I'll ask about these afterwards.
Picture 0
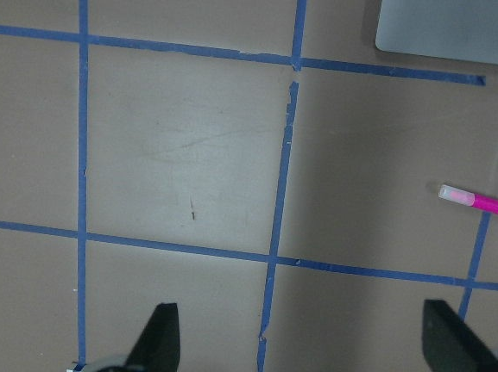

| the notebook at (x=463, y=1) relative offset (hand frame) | right 18.8 centimetres, up 20.0 centimetres and forward 26.7 centimetres |
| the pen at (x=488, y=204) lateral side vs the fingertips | right |
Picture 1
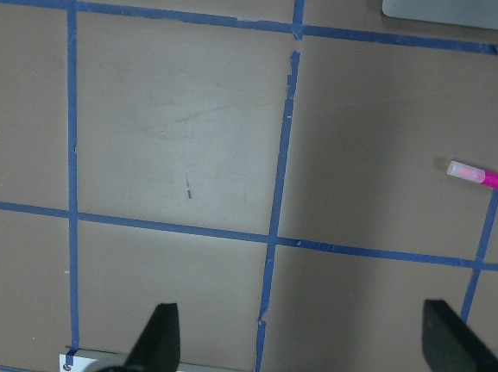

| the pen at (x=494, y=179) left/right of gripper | right |
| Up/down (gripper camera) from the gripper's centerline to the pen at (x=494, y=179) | up |
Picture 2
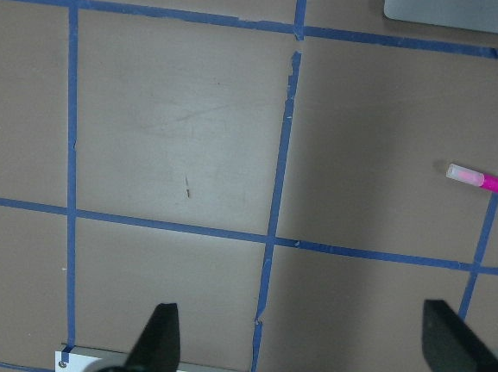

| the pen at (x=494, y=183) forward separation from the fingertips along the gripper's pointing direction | 26.8 centimetres |
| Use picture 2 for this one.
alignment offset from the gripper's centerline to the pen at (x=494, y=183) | right 23.0 centimetres and up 1.1 centimetres |
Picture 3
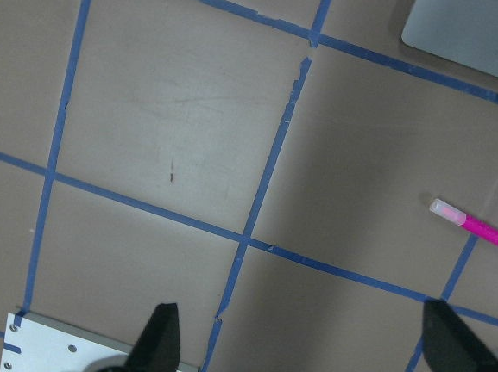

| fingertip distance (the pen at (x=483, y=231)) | 35.5 centimetres |
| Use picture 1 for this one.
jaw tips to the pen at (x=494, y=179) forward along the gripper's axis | 26.8 centimetres |
